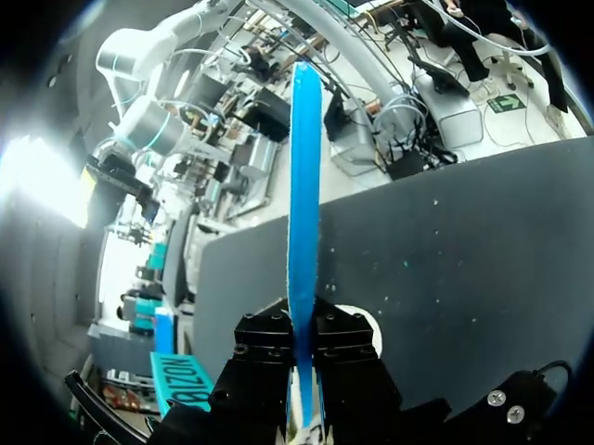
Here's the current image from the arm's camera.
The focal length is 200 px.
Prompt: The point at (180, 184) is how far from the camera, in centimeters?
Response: 303.2 centimeters

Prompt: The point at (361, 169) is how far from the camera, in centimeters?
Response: 97.8 centimeters

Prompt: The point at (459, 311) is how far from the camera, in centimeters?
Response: 10.9 centimeters

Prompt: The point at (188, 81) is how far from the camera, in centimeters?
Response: 305.9 centimeters

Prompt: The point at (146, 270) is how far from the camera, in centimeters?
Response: 227.7 centimeters

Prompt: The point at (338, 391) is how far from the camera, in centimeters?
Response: 4.9 centimeters

